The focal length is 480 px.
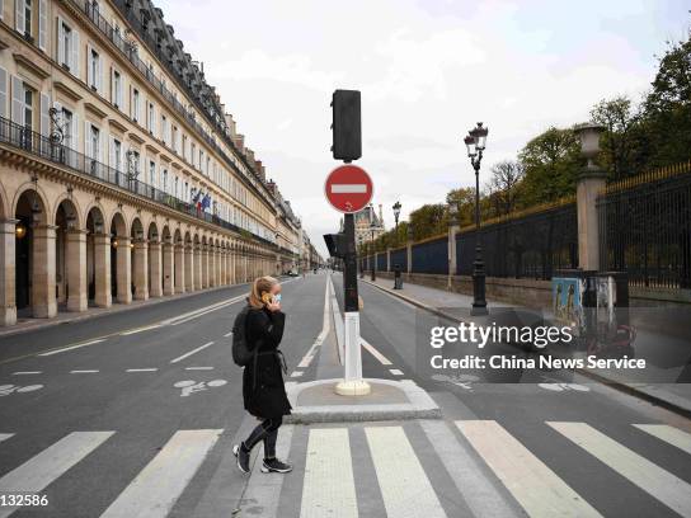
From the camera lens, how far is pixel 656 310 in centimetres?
1073

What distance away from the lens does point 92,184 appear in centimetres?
2236

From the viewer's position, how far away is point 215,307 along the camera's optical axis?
74.0 ft

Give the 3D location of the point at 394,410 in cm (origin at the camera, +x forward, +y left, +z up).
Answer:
(563, -57, -178)

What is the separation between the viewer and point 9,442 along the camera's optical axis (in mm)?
5078

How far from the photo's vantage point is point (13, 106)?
1756 cm

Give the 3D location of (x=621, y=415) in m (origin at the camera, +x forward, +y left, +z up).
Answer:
(5.87, -3.38, -1.92)

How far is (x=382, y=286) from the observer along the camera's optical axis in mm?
39781

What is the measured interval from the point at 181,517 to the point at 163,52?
3839 centimetres

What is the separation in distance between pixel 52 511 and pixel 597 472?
4440 millimetres

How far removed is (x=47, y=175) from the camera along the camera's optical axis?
19094 mm

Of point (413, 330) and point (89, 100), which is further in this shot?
point (89, 100)

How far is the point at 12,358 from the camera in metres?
10.4

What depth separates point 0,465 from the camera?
4469 mm

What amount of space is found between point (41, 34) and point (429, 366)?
20.6 m

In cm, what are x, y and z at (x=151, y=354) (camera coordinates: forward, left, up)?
(1042, 420, -208)

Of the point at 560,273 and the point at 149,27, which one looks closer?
the point at 560,273

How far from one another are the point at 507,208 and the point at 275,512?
5628 cm

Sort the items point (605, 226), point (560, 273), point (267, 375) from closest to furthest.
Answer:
point (267, 375), point (560, 273), point (605, 226)

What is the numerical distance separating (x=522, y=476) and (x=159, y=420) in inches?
160

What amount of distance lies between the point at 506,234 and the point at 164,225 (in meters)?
23.1

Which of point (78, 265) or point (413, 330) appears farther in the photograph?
point (78, 265)

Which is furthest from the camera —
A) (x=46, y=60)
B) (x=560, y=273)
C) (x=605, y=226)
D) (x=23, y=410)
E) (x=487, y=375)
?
(x=46, y=60)
